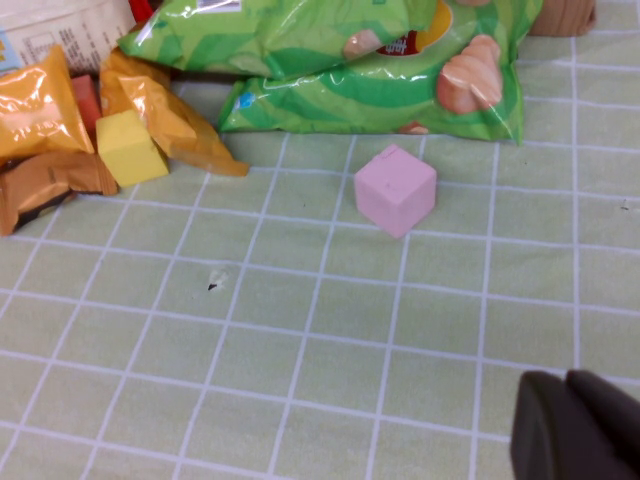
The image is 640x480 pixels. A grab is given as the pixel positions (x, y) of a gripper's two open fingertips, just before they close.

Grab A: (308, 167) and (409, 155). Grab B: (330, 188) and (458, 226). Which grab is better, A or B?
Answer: B

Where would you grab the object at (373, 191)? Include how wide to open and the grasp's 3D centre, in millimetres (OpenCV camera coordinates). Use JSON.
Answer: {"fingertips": [[342, 212], [451, 201]], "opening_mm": 67, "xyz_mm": [48, -28, 374]}

